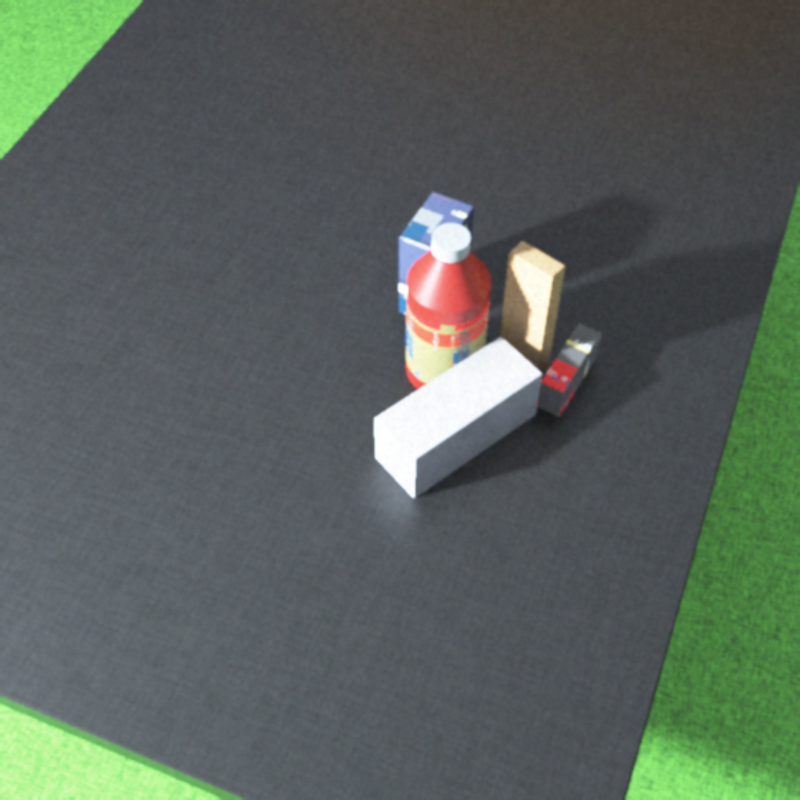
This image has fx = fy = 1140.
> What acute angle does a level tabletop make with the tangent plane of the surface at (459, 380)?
around 0°
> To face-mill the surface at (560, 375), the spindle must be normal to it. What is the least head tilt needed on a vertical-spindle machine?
around 0°
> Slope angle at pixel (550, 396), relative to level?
around 90°
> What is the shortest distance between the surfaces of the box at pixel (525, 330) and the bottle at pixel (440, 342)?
around 14 mm
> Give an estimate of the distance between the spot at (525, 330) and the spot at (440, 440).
around 136 mm
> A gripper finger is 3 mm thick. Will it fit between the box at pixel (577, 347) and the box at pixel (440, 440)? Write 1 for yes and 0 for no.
1
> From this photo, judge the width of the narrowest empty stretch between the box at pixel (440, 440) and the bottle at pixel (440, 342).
around 4 mm
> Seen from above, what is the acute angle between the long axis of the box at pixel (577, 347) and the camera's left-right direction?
around 59°
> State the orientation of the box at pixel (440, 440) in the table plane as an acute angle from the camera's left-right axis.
around 39°
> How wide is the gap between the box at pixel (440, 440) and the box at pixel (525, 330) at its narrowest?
around 18 mm
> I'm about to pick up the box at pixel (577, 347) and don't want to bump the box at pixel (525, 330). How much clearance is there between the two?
around 9 mm
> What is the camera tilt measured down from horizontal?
around 54°
